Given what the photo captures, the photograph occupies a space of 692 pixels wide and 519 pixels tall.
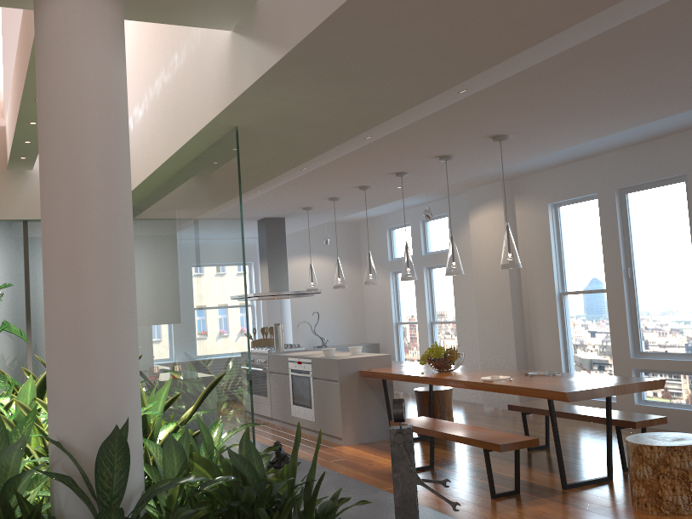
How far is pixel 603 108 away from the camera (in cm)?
499

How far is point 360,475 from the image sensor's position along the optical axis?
6.00m

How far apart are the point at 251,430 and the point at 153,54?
2.46m

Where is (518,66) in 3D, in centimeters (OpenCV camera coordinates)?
(83, -93, 364)

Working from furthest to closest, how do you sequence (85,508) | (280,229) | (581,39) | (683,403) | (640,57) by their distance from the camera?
(280,229), (683,403), (640,57), (581,39), (85,508)

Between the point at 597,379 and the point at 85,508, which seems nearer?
the point at 85,508

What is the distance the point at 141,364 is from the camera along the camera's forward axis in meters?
6.01

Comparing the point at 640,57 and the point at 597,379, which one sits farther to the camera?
the point at 597,379

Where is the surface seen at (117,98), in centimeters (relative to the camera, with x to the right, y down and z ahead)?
(-84, -60, 277)

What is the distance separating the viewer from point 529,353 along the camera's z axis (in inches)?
347

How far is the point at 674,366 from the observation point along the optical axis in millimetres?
7006

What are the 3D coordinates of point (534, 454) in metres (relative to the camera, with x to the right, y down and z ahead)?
(1.58, 1.63, 6.37)

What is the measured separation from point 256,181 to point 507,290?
14.6ft

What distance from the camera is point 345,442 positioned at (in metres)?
7.31

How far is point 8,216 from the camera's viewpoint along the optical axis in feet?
21.2

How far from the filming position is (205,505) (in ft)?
8.98

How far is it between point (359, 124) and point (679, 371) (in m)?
4.60

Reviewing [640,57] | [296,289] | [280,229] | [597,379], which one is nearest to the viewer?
[640,57]

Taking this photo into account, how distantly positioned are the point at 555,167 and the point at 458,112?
12.4 feet

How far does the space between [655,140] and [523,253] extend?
219 cm

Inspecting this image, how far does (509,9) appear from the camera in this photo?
247cm

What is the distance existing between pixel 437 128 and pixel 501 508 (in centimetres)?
254

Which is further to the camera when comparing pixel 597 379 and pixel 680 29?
pixel 597 379
